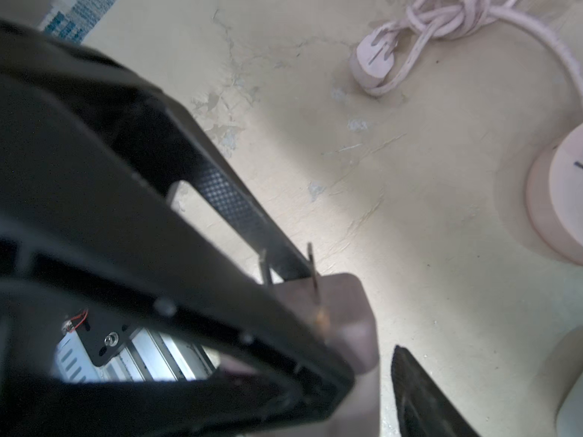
[request] width check, the plug at [372, 58] vs 2cm: is it wider
[reply] yes
[request] how long is the thing, the plug at [372, 58]
I need it in cm.
[reply] 5.5cm
[request] How far back from the lens is the plug at [372, 58], in cm?
[reply] 21.2cm
